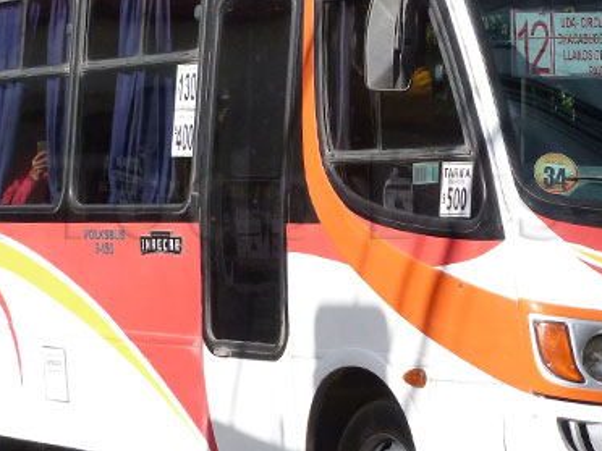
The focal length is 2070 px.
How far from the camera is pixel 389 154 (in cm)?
810

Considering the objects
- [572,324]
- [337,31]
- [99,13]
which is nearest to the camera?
[572,324]

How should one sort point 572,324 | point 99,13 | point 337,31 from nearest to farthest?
point 572,324
point 337,31
point 99,13

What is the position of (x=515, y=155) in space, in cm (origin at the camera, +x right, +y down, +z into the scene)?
(78, -25, 751)

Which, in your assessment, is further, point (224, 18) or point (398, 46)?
point (224, 18)

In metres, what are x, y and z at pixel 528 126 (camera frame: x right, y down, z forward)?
(0.83, -0.36, 7.57)

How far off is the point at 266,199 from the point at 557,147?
173 cm

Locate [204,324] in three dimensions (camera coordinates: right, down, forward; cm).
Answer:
(-43, 44, 923)

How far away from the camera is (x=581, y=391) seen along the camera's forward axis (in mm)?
7103

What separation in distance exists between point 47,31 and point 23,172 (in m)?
0.75

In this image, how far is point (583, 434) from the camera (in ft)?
23.3

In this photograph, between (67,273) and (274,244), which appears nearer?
(274,244)

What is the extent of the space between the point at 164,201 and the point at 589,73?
2638 millimetres

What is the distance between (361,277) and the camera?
8167 millimetres

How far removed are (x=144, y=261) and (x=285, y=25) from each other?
151cm

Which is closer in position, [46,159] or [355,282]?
[355,282]

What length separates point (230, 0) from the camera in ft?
30.5

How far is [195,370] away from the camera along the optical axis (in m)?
9.32

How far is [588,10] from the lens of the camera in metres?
7.83

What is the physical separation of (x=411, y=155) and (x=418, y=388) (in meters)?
0.91

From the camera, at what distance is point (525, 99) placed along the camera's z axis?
300 inches

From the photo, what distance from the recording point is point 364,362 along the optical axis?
807 centimetres

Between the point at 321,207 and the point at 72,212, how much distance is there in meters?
2.35
